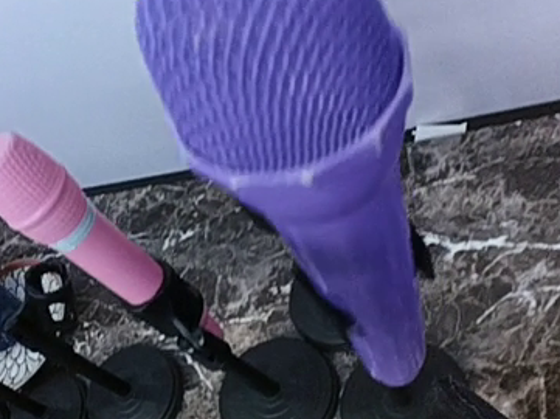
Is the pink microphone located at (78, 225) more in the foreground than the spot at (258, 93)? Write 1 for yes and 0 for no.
0
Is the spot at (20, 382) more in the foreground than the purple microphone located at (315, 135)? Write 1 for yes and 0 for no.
0
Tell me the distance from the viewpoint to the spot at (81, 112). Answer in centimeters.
64.6 centimeters
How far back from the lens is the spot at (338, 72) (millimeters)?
82 millimeters
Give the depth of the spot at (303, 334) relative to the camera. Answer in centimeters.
48.9 centimeters
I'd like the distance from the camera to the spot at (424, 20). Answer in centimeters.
49.5 centimeters
